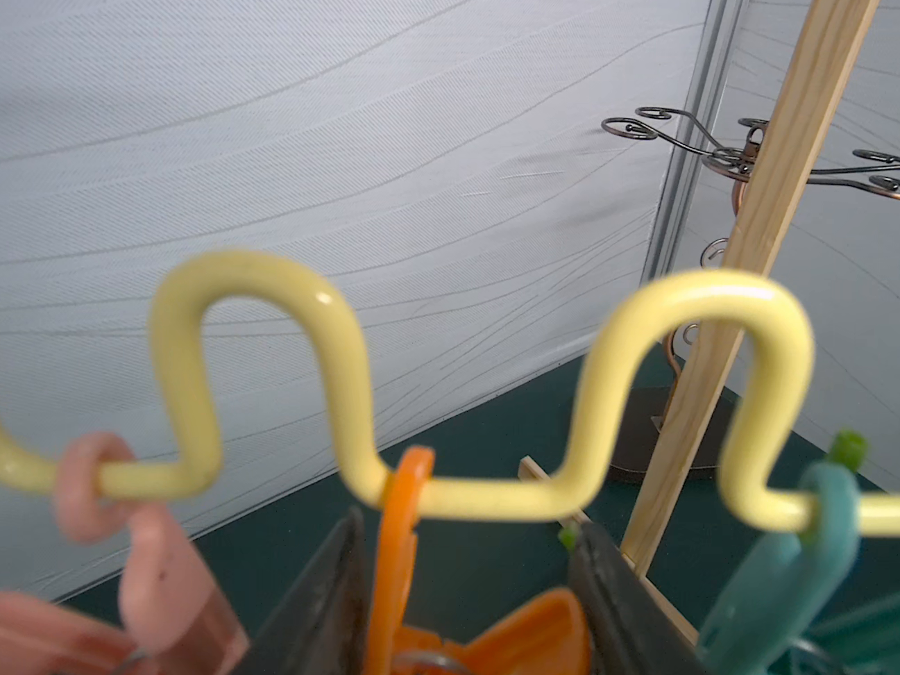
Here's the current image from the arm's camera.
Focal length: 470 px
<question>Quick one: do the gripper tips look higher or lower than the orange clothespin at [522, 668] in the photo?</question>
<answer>Higher</answer>
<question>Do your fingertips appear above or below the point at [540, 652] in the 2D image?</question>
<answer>Above</answer>
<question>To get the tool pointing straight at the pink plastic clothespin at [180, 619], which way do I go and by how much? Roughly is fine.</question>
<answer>Left: 5 centimeters, down: 0 centimeters</answer>
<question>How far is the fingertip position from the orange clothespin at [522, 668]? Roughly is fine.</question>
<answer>2 centimeters</answer>
